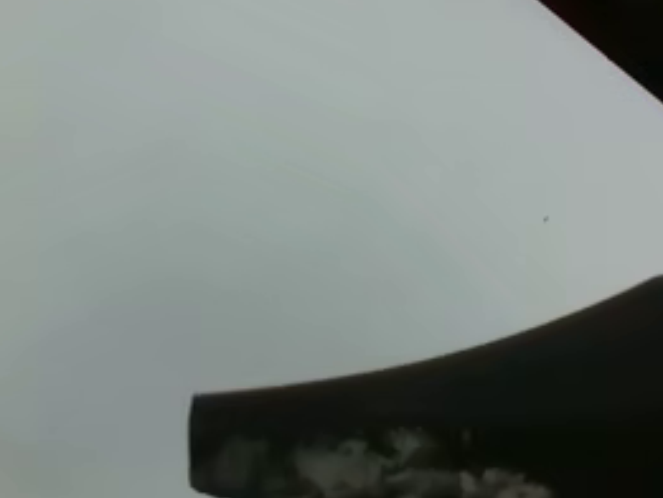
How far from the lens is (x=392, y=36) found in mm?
594

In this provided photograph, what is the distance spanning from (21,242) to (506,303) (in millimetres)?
166

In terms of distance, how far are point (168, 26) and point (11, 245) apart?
0.12 metres

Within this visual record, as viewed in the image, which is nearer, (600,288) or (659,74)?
(600,288)

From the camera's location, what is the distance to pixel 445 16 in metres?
0.61

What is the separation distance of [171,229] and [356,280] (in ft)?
0.21

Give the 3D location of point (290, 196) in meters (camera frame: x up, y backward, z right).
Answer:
(0.018, -0.523, -0.014)

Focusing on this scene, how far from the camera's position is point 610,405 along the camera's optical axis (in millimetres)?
214

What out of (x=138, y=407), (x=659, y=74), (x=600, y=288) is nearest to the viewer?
(x=138, y=407)

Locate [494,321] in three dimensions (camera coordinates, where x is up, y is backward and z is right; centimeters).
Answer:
(-2.4, -52.1, 5.4)

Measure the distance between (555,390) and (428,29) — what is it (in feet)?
1.32

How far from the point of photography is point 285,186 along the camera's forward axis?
52.5 centimetres

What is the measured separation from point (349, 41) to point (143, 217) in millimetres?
130

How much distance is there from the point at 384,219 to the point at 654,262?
10.4 centimetres

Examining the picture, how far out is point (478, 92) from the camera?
0.59 metres

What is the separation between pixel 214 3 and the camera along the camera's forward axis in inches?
22.43

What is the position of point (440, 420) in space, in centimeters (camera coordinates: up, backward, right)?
(-2.4, -21.4, 1.5)

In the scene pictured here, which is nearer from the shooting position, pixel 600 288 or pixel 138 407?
pixel 138 407

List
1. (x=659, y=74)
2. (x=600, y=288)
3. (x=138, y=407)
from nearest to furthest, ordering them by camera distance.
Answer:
(x=138, y=407)
(x=600, y=288)
(x=659, y=74)

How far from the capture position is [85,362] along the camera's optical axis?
1.488 ft

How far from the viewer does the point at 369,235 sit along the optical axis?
0.53m

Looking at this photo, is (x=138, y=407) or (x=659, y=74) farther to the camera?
(x=659, y=74)

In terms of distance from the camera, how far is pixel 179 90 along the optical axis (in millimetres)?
536
